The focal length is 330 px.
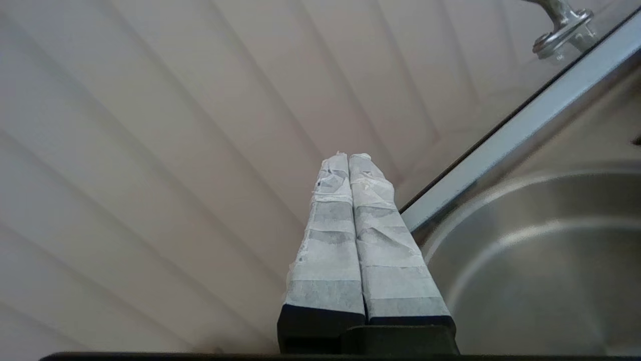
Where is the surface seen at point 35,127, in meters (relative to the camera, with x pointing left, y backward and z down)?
(0.274, -0.309, -0.055)

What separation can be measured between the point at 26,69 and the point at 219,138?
17.7 centimetres

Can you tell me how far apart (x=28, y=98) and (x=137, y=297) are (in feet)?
0.841

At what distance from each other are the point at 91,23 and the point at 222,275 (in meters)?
0.321

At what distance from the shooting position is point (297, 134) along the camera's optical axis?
39.9 centimetres

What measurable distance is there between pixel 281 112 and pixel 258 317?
32.0 cm

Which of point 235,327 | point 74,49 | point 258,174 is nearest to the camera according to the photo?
point 74,49

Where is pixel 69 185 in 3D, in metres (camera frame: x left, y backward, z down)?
(0.260, -0.334, 0.001)

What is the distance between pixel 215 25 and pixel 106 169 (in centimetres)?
18.5

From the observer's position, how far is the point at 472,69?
466 millimetres

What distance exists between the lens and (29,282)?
365 millimetres

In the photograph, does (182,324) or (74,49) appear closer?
(74,49)

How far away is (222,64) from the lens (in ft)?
1.105

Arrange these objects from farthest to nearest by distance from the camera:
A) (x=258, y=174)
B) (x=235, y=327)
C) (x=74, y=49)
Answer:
(x=235, y=327) → (x=258, y=174) → (x=74, y=49)

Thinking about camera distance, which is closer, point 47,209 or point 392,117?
point 47,209

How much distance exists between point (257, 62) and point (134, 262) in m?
0.277

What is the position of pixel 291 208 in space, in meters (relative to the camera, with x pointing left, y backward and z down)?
(0.041, -0.453, 0.034)

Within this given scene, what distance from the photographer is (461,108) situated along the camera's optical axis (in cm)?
48.7

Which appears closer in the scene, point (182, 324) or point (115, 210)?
point (115, 210)

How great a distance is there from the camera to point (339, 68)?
0.381 meters

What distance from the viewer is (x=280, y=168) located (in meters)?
0.416

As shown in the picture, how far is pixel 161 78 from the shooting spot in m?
0.320

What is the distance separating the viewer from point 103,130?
0.321 meters
